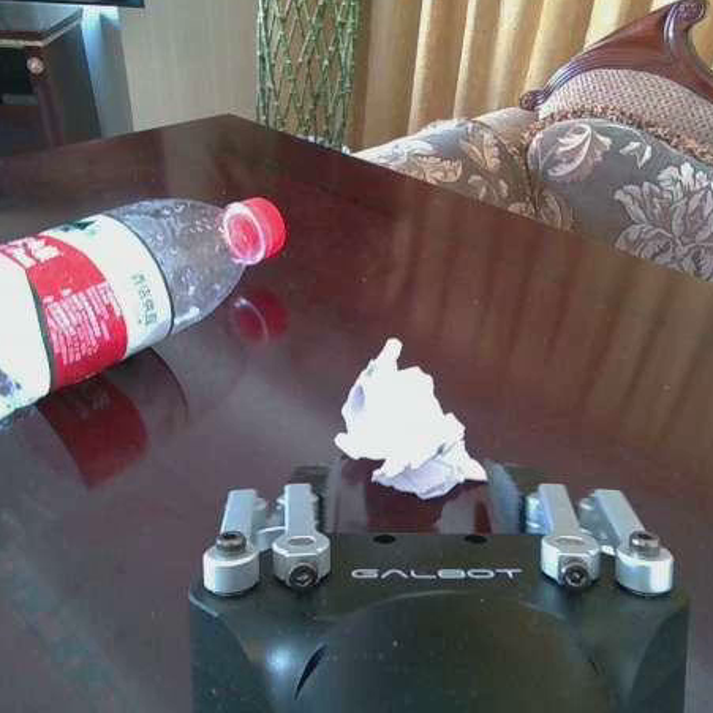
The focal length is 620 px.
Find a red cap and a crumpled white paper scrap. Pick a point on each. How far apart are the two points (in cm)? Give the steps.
Red cap: pixel (252, 228), depth ≈ 32.1 cm
Crumpled white paper scrap: pixel (407, 426), depth ≈ 23.4 cm
Gap across the image ≈ 11.9 cm
Depth gap = 32.1 - 23.4 = 8.7 cm
Distance = √(gap across the image² + depth gap²) = √(11.9² + 8.7²) = 14.7 cm
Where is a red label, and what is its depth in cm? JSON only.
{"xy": [84, 307], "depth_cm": 23.7}
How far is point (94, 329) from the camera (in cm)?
24.0
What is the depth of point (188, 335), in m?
0.307
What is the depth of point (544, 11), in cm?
204.3
